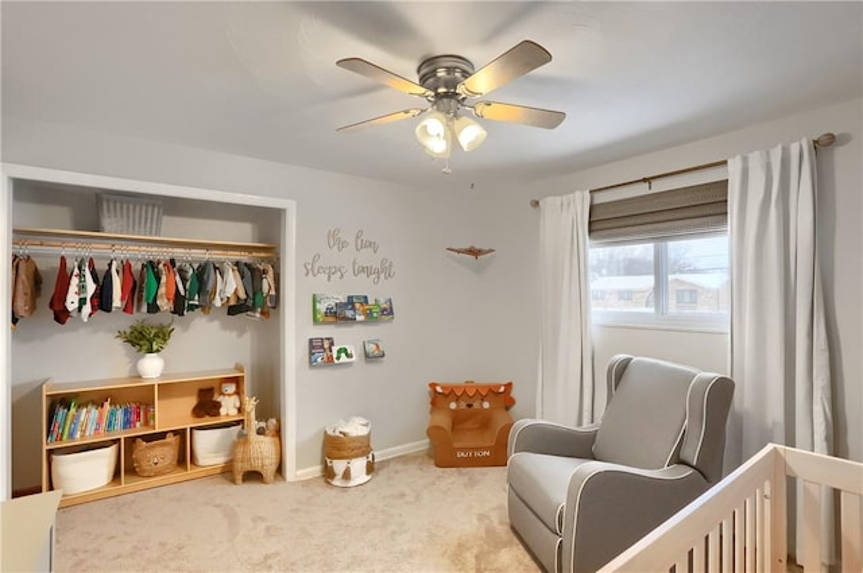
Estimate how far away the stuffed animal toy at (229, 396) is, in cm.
324.6
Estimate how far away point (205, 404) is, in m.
3.246
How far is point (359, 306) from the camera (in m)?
3.387
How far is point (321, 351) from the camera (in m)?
3.215
